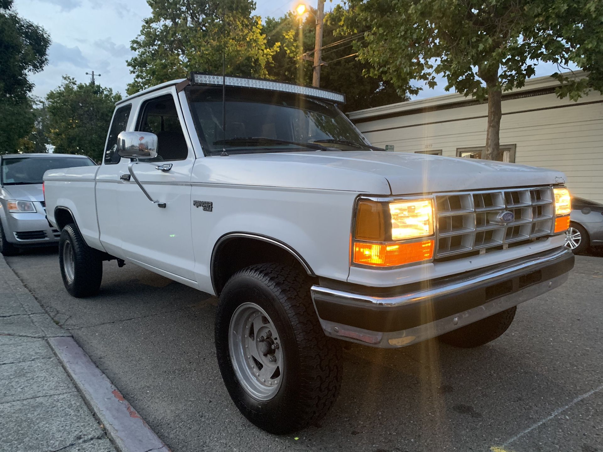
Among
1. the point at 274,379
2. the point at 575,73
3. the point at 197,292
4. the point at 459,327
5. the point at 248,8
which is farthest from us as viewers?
the point at 248,8

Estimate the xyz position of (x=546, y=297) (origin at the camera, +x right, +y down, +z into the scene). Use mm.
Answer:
(2782, 814, 5082)

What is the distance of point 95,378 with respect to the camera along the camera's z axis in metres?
2.97

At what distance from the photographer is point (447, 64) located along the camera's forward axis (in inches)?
409

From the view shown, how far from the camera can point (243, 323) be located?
2619 millimetres

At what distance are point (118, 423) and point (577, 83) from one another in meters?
10.5

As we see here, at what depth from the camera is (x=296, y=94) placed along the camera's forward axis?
149 inches

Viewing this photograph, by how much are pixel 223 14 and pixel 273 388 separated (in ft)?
87.9

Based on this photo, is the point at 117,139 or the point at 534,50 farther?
the point at 534,50

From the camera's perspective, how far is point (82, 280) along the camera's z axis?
4848 mm

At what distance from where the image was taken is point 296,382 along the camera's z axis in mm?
2152

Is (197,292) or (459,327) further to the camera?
(197,292)

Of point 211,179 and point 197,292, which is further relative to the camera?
point 197,292

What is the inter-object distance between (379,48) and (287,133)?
31.1ft

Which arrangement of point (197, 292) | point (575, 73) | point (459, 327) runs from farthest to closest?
point (575, 73) → point (197, 292) → point (459, 327)

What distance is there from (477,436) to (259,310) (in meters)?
1.34

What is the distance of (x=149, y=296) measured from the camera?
5188 mm

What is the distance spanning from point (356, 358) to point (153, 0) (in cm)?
3018

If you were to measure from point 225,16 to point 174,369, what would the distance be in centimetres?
2448

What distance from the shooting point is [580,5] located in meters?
8.17

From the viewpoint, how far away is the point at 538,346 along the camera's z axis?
3.60 metres

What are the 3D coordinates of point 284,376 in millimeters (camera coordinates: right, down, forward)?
(-87, 747, 2225)

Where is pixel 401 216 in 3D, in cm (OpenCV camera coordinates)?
(44, -4, 196)
